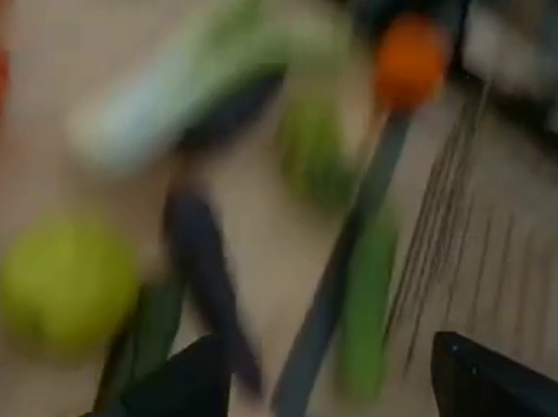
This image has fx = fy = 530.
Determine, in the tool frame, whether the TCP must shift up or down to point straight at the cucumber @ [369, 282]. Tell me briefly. It's down.
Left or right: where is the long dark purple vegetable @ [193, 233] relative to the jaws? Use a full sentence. Relative to my fingers, the long dark purple vegetable @ [193, 233] is on my left.
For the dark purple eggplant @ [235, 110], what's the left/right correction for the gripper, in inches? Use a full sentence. The TCP must translate sideways to align with the dark purple eggplant @ [235, 110], by 2.2 inches to the left.
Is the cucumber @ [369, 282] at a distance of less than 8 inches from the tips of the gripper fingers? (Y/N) N.
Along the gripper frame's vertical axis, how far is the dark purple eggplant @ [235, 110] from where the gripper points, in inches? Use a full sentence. From the hand camera's perspective, the dark purple eggplant @ [235, 110] is offset from the gripper centerline by 1.2 inches up.
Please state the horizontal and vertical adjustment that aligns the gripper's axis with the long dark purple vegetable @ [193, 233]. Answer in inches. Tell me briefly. Move 3.1 inches to the left and 1.8 inches down.
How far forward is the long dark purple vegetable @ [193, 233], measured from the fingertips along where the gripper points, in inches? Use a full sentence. The remaining forward travel before the fingers are even with the long dark purple vegetable @ [193, 233] is 9.8 inches.
